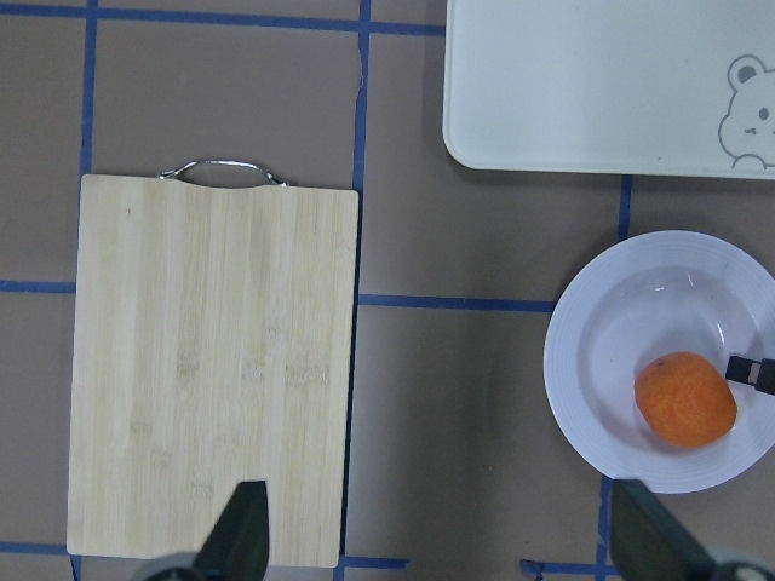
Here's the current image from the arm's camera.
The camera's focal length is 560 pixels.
Input: Edge to edge, how wide is the orange? I need it in mm.
Output: 69 mm
Input: depth from camera for the wooden cutting board
I need it in mm.
Output: 490 mm
Input: i need the depth for the plate at 669,291
I need it in mm.
Output: 492 mm
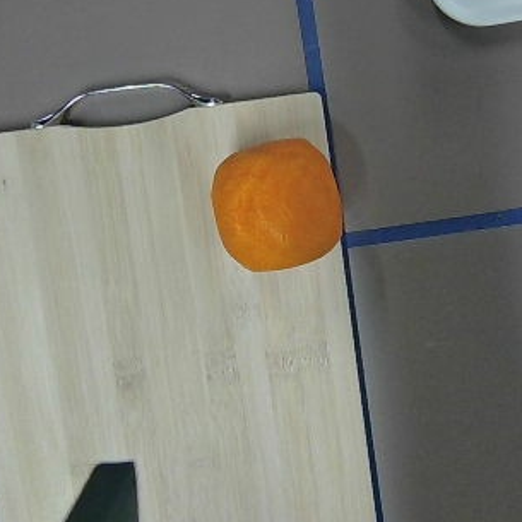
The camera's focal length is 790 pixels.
Input: depth from camera for the wooden cutting board
I need it in mm.
Output: 493 mm
Input: i need the depth for the orange
I need it in mm.
Output: 411 mm
